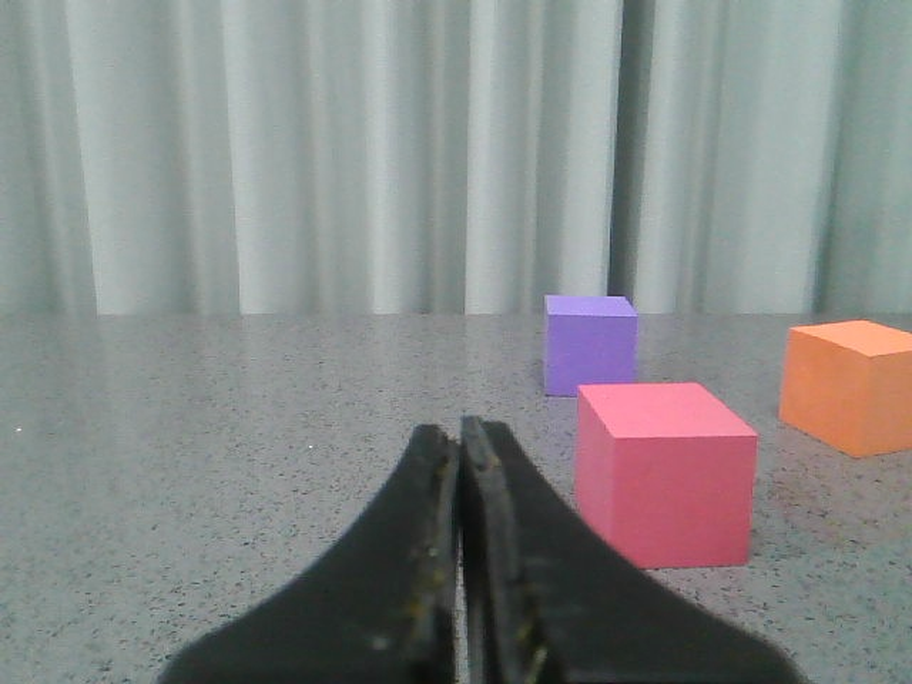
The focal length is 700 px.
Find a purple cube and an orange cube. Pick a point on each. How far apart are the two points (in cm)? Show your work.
Purple cube: at (590, 331), depth ≈ 47.9 cm
Orange cube: at (847, 378), depth ≈ 40.1 cm
Gap across the image ≈ 13.3 cm
Depth gap = 47.9 − 40.1 = 7.8 cm
Total distance = √(gap across the image² + depth gap²) = √(13.3² + 7.8²) = 15.4 cm
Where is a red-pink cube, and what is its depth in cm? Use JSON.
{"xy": [666, 456], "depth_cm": 28.5}
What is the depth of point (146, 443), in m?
0.417
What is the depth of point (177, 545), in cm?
31.5
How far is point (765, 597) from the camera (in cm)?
28.0
